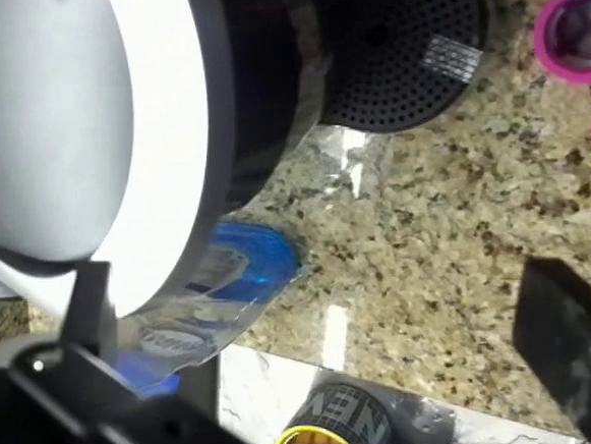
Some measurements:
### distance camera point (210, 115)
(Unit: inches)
Depth: 7.9 inches.

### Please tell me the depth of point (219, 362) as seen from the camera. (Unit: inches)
Point (219, 362) sits about 31.7 inches away.

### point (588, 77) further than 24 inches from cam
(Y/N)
N

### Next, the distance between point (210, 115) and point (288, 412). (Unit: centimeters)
They're about 63.6 centimeters apart.

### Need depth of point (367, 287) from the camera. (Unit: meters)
That's 0.546 meters.

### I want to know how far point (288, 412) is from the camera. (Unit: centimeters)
Roughly 79.4 centimeters.

